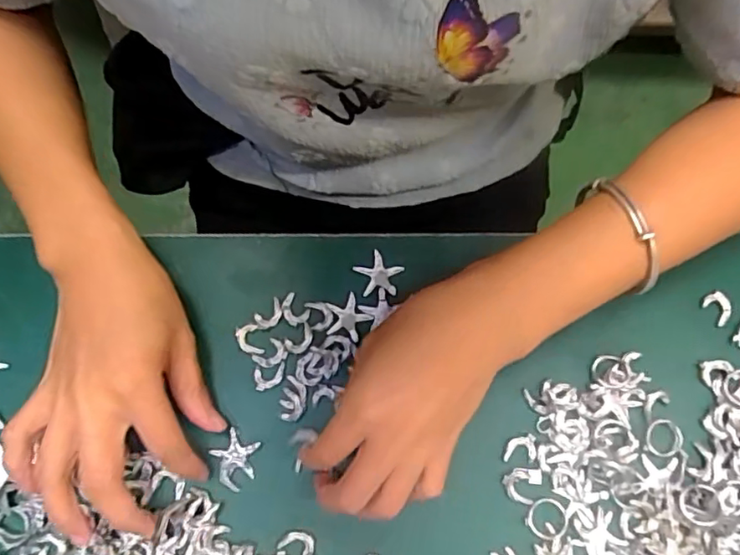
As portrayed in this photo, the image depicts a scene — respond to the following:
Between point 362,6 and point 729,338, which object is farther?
point 729,338

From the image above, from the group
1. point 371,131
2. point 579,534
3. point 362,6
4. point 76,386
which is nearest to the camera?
point 362,6

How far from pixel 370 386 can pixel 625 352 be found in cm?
16.4

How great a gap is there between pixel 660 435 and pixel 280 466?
218 millimetres

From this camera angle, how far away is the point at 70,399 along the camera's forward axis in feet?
0.908

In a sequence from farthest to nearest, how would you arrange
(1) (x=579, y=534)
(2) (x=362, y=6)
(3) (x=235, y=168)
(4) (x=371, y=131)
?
(3) (x=235, y=168) → (4) (x=371, y=131) → (1) (x=579, y=534) → (2) (x=362, y=6)

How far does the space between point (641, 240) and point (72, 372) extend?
28.6 cm

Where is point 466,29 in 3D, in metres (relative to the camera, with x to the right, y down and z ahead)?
(0.040, -0.103, 0.238)

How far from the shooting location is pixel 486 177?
472 mm

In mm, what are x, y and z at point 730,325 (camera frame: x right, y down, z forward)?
(214, 28, 337)

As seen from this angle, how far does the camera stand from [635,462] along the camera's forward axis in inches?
12.72

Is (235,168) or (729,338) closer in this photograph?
(729,338)

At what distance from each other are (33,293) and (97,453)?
13.3 cm

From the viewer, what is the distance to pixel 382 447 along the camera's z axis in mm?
271

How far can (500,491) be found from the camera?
321 mm

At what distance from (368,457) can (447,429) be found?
4.1 cm

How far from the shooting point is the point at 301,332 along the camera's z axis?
1.123ft

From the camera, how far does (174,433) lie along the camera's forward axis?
0.291m

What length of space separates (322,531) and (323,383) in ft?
0.262

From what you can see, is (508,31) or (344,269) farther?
(344,269)

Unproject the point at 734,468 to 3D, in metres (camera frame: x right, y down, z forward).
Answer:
(0.199, 0.104, 0.311)

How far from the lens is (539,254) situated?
28.8 cm

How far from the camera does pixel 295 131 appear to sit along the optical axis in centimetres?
33.1
